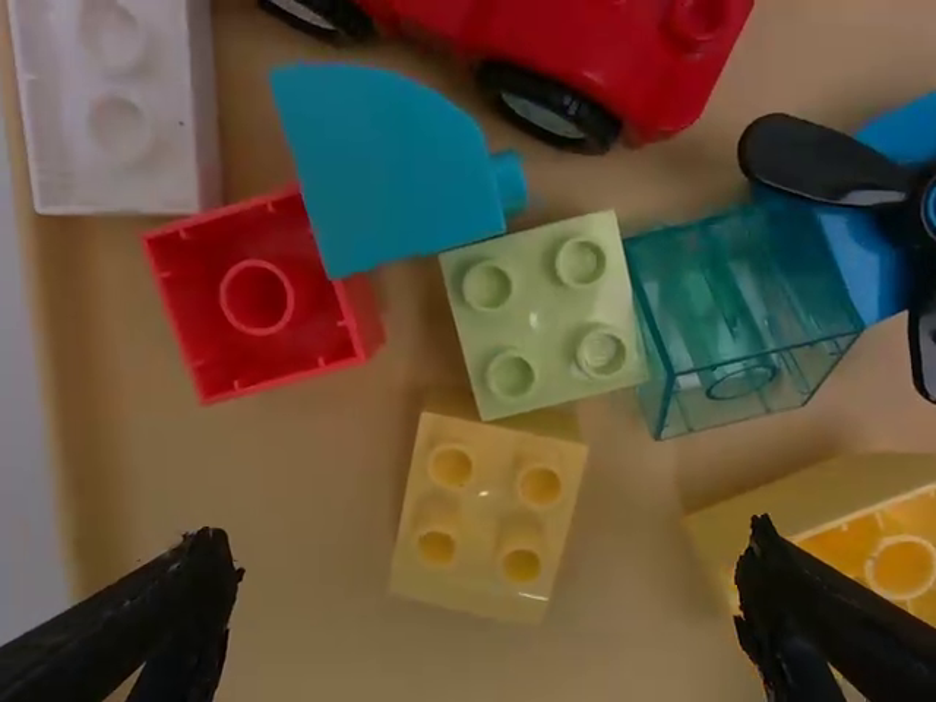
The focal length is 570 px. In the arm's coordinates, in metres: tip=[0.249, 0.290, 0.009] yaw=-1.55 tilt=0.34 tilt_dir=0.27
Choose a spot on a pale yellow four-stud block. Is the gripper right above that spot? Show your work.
Pale yellow four-stud block: at (489, 512)
Spot straight below the gripper: (490, 525)
Gap right in the picture ≈ -0.001 m
Gap up in the picture ≈ 0.002 m
Picture right, in the arm's axes = (cos(yaw), sin(yaw)) = (cos(-1.55), sin(-1.55)) = (0.021, -1.000)
Picture up, in the arm's axes = (-sin(yaw), cos(yaw)) = (1.000, 0.021)
Move = gap right × picture right + gap up × picture up = -0.001 × (0.021, -1.000) + 0.002 × (1.000, 0.021) = (0.002, 0.001) m
Target = tip + move = (0.249, 0.290) + (0.002, 0.001) = (0.251, 0.291) m
Distance to move = √(0.002² + 0.001²) = 0.002 m
Lined up (within 0.02 m)? 0.002 < 0.02, so yes
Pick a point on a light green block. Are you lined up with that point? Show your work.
Light green block: at (544, 315)
Spot straight below the gripper: (490, 525)
Gap right in the picture ≈ 0.010 m
Gap up in the picture ≈ 0.041 m
Picture right, in the arm's axes = (cos(yaw), sin(yaw)) = (cos(-1.55), sin(-1.55)) = (0.021, -1.000)
Picture up, in the arm's axes = (-sin(yaw), cos(yaw)) = (1.000, 0.021)
Move = gap right × picture right + gap up × picture up = 0.010 × (0.021, -1.000) + 0.041 × (1.000, 0.021) = (0.041, -0.009) m
Target = tip + move = (0.249, 0.290) + (0.041, -0.009) = (0.290, 0.281) m
Distance to move = √(0.041² + (-0.009)²) = 0.042 m
Lined up (within 0.02 m)? 0.042 ≥ 0.02, so no
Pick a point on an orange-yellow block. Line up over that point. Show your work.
Orange-yellow block: at (863, 533)
Spot straight below the gripper: (490, 525)
Gap right in the picture ≈ 0.069 m
Gap up in the picture ≈ 0.000 m
Picture right, in the arm's axes = (cos(yaw), sin(yaw)) = (cos(-1.55), sin(-1.55)) = (0.021, -1.000)
Picture up, in the arm's axes = (-sin(yaw), cos(yaw)) = (1.000, 0.021)
Move = gap right × picture right + gap up × picture up = 0.069 × (0.021, -1.000) + 0.000 × (1.000, 0.021) = (0.001, -0.069) m
Target = tip + move = (0.249, 0.290) + (0.001, -0.069) = (0.250, 0.221) m
Distance to move = √(0.001² + (-0.069)²) = 0.069 m
Lined up already (within 0.02 m)? 0.069 ≥ 0.02, so no
